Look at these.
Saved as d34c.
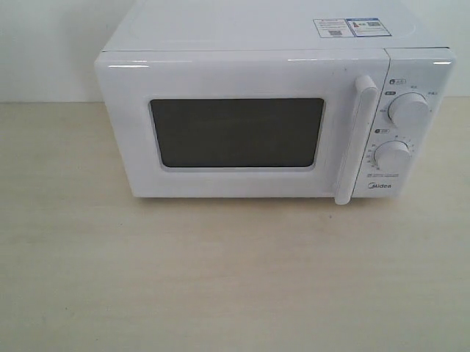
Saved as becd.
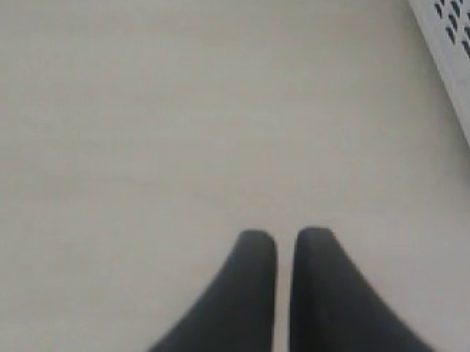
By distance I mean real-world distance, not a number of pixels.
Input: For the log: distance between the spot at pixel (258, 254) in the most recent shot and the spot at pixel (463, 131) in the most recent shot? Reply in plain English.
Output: I get 404 mm.
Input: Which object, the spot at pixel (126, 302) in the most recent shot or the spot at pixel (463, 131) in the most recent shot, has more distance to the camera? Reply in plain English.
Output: It would be the spot at pixel (463, 131) in the most recent shot.
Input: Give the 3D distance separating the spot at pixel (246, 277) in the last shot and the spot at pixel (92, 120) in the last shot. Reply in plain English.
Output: Roughly 416 mm.
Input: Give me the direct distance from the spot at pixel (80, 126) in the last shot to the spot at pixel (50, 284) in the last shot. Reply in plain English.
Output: Just about 146 mm.
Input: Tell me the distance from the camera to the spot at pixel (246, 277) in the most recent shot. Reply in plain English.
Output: Somewhere near 99 mm.
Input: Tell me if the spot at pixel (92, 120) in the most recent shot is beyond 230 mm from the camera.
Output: yes
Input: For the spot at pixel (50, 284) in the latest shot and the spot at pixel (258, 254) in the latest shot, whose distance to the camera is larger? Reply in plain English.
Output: I think the spot at pixel (50, 284) in the latest shot.
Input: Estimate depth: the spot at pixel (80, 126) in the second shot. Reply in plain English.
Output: Around 493 mm.
